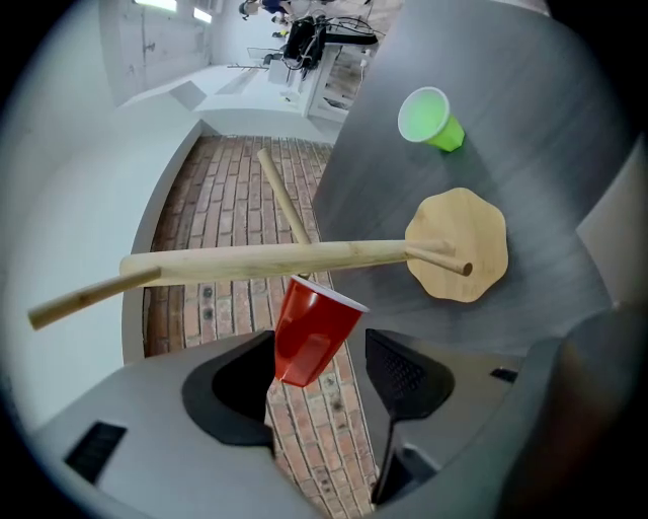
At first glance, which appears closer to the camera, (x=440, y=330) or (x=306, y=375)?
(x=306, y=375)

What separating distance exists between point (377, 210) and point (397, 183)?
7.7 cm

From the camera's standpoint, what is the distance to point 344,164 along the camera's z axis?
43.5cm

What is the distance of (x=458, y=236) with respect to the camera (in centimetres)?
17.1

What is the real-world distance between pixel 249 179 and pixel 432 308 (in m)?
0.882

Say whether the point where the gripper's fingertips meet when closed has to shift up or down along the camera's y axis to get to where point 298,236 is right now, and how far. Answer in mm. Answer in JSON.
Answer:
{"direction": "up", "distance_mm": 67}

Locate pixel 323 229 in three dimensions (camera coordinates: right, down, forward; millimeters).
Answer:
(4, -112, 627)

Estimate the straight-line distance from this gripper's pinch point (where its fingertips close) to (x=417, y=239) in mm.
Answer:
213

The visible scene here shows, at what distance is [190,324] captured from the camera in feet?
1.262

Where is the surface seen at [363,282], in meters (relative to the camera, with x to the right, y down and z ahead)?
(0.112, 0.069, 0.403)

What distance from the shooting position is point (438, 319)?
0.210 m

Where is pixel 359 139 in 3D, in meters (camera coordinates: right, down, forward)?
(0.101, -0.317, 0.351)

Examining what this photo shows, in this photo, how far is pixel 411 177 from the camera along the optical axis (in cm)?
23.8

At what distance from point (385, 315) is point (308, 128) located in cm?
128.4

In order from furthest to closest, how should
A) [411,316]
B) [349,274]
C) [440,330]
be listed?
[349,274], [411,316], [440,330]

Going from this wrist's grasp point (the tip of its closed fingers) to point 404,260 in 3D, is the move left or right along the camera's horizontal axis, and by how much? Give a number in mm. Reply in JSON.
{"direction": "right", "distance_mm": 70}

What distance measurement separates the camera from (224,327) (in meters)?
0.419

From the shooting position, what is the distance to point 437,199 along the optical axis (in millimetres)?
193

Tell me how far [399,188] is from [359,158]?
168 millimetres

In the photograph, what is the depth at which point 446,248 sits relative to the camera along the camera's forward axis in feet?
0.552

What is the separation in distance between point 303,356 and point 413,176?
0.309 metres

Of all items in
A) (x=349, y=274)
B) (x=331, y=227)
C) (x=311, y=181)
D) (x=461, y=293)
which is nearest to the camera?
(x=461, y=293)

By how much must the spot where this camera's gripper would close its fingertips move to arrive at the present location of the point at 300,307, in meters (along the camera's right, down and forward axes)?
(-0.021, -0.022, -0.019)

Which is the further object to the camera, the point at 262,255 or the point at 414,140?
the point at 414,140

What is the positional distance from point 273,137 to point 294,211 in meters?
1.249

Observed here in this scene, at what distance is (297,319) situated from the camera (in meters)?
0.091

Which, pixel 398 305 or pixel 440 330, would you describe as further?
pixel 398 305
